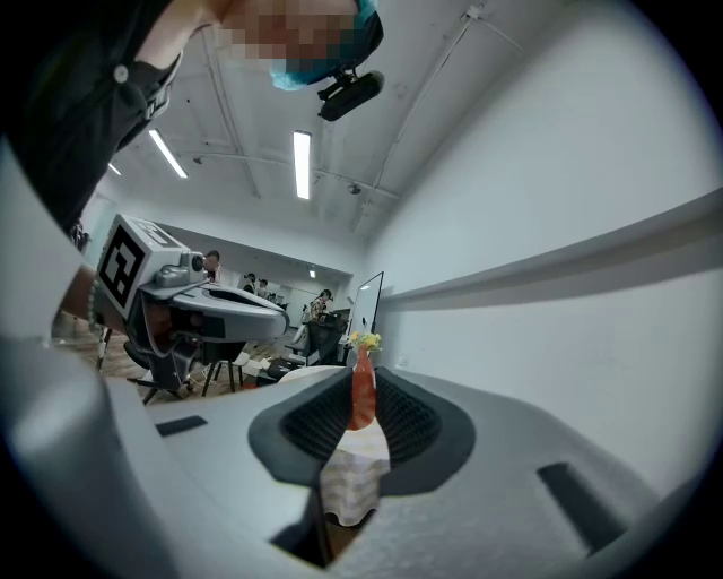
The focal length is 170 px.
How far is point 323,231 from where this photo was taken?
3.654 m

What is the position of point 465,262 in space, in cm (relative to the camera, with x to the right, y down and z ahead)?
(60.8, -14.5, 91.9)

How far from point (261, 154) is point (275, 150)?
0.316 metres

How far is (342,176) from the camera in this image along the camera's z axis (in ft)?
7.178

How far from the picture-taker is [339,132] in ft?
5.451

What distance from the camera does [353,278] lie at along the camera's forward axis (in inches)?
146.57

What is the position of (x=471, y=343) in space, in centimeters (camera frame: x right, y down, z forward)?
(65.3, 33.7, 90.5)

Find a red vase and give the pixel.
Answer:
(363,389)

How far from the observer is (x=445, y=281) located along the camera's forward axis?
1.070 m

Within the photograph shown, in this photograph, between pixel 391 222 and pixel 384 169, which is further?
pixel 391 222

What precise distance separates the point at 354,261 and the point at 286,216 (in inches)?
72.67

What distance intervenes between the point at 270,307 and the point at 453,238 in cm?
122.1

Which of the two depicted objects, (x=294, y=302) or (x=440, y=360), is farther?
(x=294, y=302)

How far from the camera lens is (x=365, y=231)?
11.915 ft

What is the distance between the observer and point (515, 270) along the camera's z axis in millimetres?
675

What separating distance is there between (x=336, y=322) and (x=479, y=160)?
210.5 centimetres

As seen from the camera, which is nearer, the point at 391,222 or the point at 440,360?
the point at 440,360

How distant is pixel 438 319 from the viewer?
1258 millimetres
